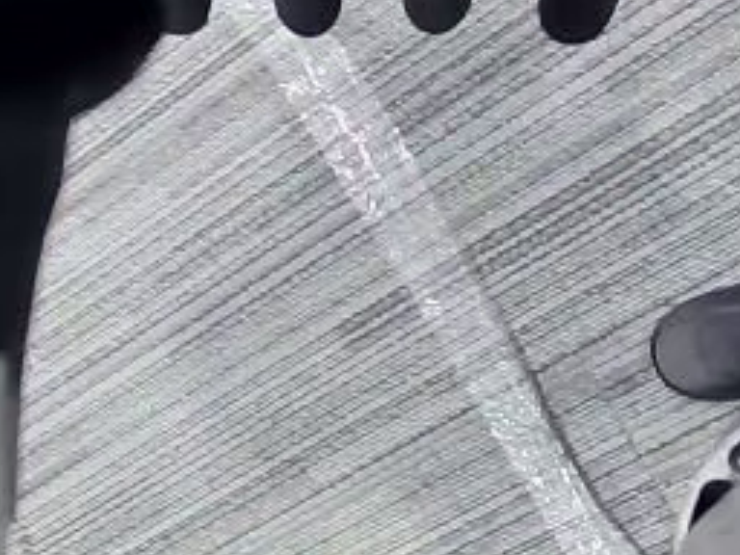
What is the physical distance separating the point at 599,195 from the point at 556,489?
19.2cm

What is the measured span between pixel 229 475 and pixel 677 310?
0.330 m

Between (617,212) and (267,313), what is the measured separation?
0.251m

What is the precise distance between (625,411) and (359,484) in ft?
0.603

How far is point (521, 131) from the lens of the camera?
0.590 metres

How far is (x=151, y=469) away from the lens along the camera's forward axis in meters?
0.667

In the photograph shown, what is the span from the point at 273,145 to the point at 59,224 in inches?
7.69

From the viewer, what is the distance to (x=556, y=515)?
59.1 centimetres

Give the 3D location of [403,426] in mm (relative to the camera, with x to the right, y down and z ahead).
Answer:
(22, 101, 615)

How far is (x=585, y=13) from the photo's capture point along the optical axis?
17.3 cm

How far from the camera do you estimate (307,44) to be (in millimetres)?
627

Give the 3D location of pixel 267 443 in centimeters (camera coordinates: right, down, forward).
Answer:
(-7.5, 11.9, 64.1)

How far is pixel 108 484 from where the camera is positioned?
678 mm

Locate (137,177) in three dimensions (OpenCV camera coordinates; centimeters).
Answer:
(-18.2, -7.8, 66.8)

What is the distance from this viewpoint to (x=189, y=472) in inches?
25.94

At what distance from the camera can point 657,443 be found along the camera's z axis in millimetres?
574

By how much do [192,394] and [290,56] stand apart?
263 mm

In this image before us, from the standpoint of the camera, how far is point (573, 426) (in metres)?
0.587
